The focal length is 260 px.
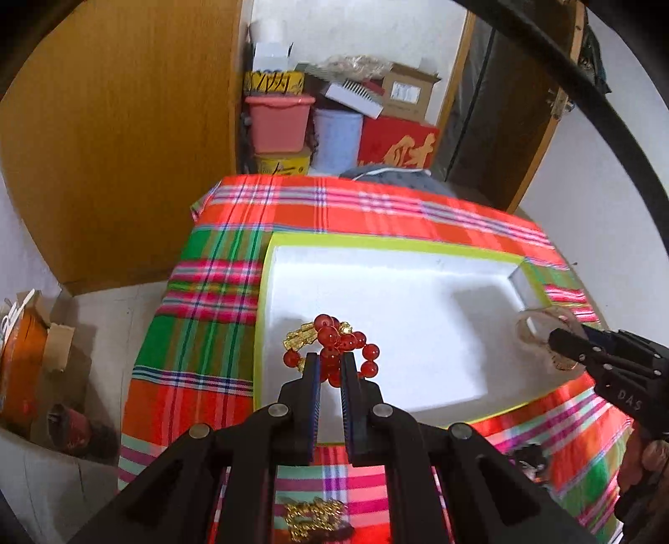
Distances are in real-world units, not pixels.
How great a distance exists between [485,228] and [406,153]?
879mm

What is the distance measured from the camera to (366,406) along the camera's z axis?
81mm

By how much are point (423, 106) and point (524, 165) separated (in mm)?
1060

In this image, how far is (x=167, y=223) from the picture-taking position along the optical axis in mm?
607

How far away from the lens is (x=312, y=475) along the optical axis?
12.1 cm

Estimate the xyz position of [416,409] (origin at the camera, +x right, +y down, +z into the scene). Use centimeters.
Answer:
(5.7, 7.9, 15.4)

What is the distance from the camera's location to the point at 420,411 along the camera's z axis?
0.153 m

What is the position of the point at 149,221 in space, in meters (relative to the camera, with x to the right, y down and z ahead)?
(-0.514, -0.201, 0.575)

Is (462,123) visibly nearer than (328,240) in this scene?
No

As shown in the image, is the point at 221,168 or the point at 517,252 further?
the point at 221,168

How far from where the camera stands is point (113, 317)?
0.659 meters

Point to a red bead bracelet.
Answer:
(335, 345)

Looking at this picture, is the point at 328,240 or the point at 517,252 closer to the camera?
the point at 328,240

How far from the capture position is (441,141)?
141.6cm

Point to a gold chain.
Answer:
(314, 519)

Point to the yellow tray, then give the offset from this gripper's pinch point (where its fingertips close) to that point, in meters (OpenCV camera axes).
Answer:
[376, 242], offset (0.039, -0.078, 0.084)

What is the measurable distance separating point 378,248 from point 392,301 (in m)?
0.047

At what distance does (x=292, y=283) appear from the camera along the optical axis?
0.676 ft

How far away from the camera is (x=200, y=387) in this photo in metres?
0.143

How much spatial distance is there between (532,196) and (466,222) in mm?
1818
